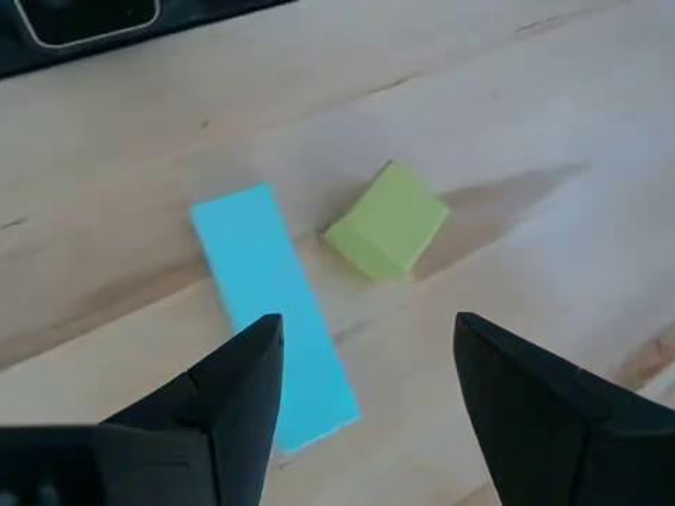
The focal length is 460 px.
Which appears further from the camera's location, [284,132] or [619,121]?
[619,121]

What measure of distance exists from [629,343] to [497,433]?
17.4cm

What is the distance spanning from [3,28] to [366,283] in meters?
0.16

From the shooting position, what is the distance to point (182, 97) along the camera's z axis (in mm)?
178

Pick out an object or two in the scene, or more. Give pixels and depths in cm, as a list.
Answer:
- light green cube (386, 222): 15.9 cm
- teal bar (290, 300): 15.6 cm

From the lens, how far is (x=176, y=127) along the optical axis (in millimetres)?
175

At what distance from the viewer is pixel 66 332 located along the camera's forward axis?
0.15m

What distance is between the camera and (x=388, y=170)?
0.541ft

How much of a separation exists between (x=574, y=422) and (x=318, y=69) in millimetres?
175

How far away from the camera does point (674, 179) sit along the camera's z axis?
0.815 ft

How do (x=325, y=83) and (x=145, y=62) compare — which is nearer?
(x=145, y=62)

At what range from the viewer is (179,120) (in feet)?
0.58

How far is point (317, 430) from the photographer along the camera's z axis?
15.3cm

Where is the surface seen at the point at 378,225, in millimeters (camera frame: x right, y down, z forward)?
(14, -9, 158)

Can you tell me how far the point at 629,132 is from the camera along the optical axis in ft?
0.80

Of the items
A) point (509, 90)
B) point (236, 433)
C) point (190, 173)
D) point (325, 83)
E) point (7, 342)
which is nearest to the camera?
point (236, 433)

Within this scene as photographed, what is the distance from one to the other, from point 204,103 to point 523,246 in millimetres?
153

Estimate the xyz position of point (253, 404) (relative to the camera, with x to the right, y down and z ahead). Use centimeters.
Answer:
(-1.4, 2.6, 7.8)
